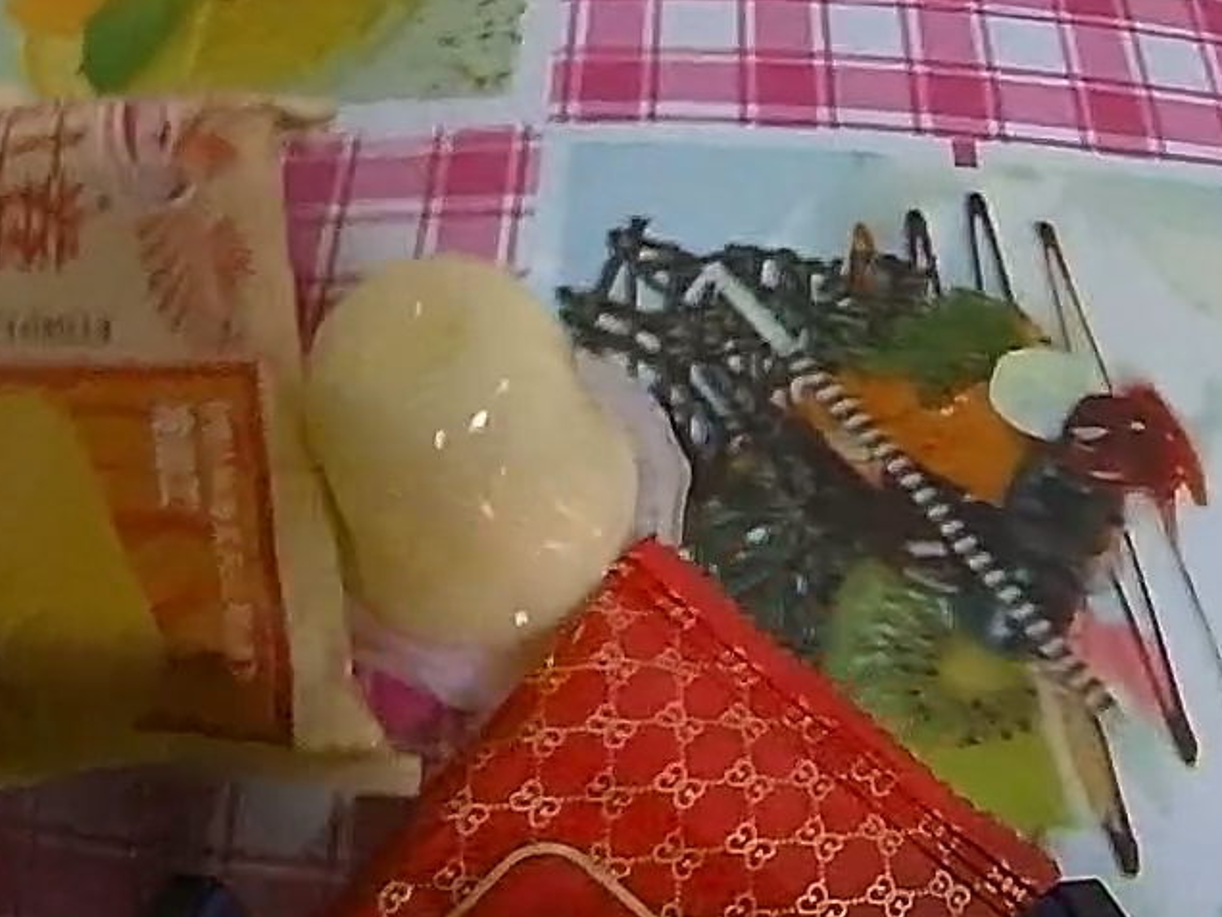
Operator: Is the pixel column number of the beige roll packet @ (104,446) lower than that of the image's centre column?
Robot: yes
Operator: Suppose another picture is butted against this photo's right edge. Is the beige roll packet @ (104,446) nearer that shared border than the opposite edge?
Robot: no
